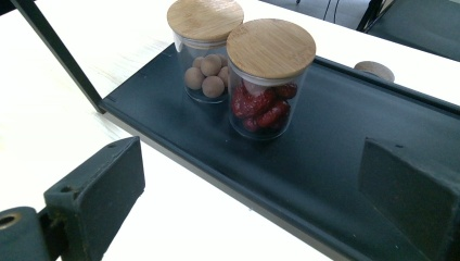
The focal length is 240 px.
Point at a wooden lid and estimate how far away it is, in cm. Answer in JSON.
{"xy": [270, 45], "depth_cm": 17.6}
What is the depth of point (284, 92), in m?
0.194
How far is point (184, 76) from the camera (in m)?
0.243
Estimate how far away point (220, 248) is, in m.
0.185
